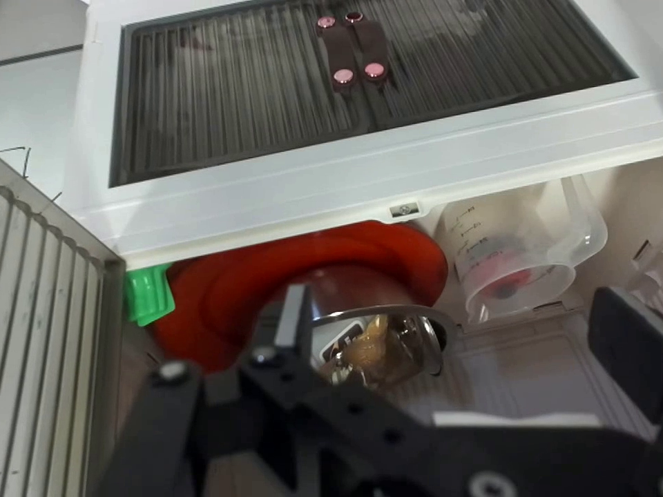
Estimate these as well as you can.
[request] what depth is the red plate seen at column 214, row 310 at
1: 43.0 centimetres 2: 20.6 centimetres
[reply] 1
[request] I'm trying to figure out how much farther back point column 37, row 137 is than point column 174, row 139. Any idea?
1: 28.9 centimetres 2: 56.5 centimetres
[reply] 2
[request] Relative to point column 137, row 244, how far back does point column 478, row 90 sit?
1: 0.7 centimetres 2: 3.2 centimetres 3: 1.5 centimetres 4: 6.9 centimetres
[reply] 4
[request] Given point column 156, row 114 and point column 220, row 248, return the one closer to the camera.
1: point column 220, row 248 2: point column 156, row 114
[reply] 1
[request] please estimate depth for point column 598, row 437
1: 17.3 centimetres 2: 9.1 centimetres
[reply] 2
